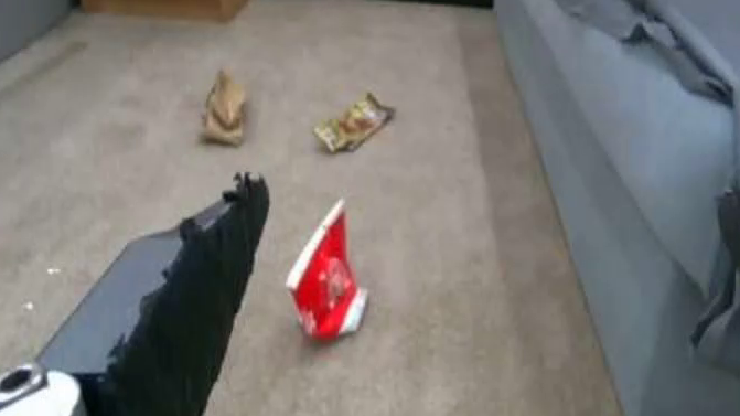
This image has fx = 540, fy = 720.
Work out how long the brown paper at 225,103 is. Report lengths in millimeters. 144 mm
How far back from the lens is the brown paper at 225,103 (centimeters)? 104.0 cm
